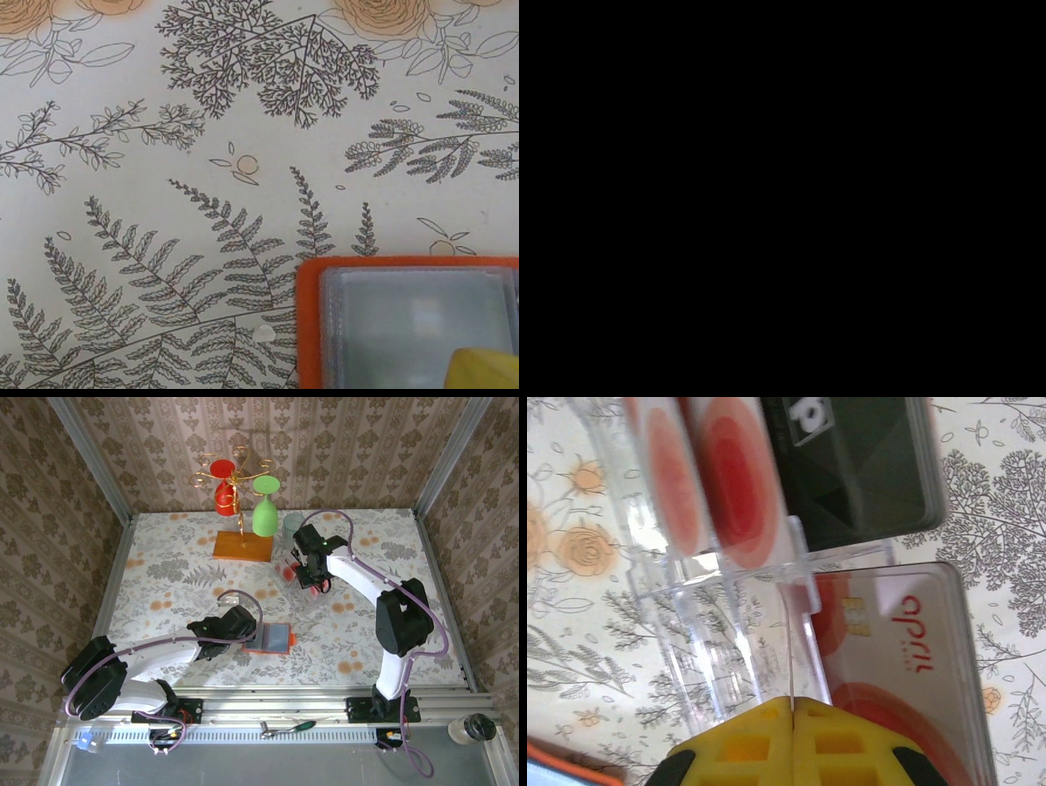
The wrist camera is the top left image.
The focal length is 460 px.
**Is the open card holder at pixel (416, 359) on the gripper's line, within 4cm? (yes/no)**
No.

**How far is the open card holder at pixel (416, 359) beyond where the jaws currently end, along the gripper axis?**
About 3.6cm.

